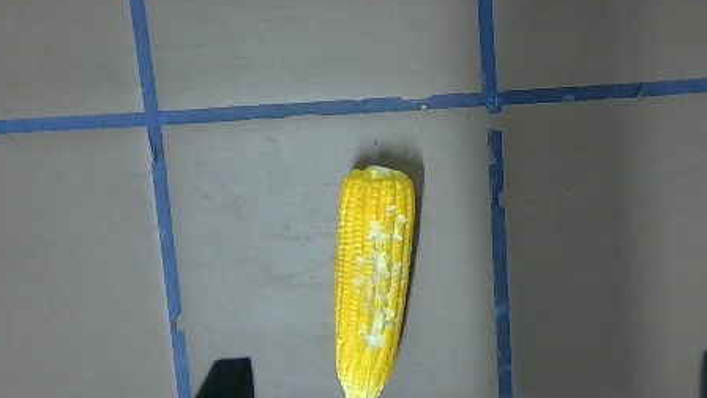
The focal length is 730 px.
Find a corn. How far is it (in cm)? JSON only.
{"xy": [376, 195], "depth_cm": 48.1}
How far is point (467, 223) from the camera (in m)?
0.52
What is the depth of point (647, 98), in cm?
50.0
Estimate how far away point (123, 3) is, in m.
0.49
